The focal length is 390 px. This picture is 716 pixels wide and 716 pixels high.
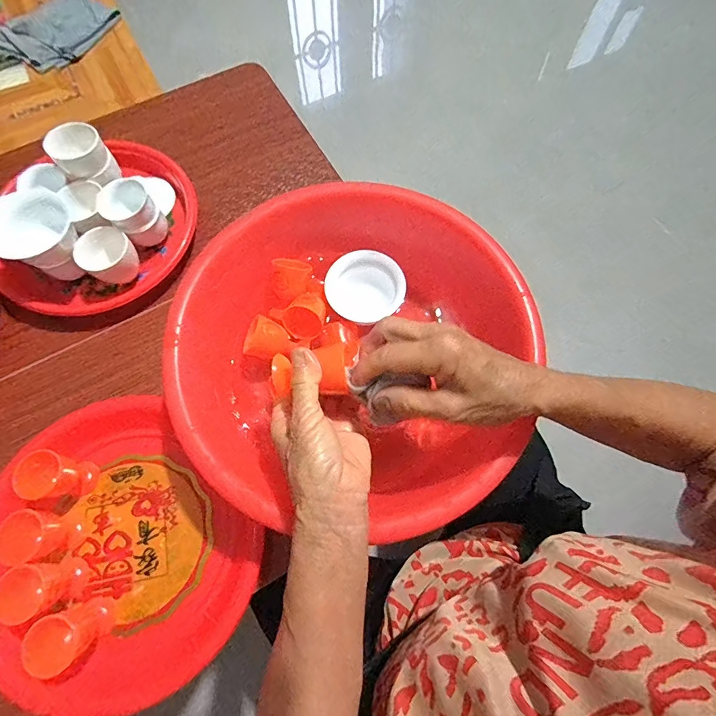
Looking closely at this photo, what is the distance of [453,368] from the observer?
0.810 feet

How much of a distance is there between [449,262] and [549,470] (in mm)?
346

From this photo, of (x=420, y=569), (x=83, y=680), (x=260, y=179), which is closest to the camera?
(x=83, y=680)

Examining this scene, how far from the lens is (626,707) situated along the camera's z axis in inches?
7.04

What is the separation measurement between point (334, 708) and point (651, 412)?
286 mm

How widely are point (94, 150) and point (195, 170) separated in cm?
11.1

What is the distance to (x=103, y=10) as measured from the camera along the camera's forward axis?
2.168 ft

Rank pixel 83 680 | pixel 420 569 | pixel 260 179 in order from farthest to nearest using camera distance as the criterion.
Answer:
pixel 260 179, pixel 420 569, pixel 83 680

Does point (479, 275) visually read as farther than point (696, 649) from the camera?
Yes

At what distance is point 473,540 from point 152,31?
2315mm

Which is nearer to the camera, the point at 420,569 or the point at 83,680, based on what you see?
the point at 83,680

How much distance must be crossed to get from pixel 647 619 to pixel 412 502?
0.152m

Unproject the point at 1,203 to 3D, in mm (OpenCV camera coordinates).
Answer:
(-395, -171, 434)

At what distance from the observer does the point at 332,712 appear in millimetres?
241

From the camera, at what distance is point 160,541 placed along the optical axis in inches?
14.84

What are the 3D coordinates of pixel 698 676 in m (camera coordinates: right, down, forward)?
(0.153, 0.143, 0.176)

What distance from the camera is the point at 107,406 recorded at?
39.7 centimetres

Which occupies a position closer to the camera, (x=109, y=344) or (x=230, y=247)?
(x=230, y=247)

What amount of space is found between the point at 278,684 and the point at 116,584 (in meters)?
0.213

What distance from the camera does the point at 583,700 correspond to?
196 millimetres

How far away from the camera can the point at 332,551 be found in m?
0.254

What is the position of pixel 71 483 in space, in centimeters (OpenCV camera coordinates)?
(-27.1, 11.9, 37.2)

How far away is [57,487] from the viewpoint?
36.2 centimetres
